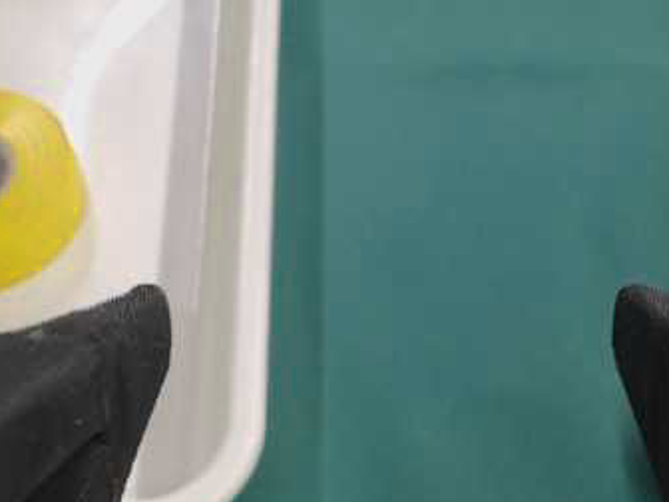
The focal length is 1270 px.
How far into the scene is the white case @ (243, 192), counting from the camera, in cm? Looks like 38.3 cm.
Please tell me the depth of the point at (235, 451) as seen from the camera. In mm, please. Around 334 mm.
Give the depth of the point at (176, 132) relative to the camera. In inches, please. The camera is 17.8 in from the point at (176, 132).
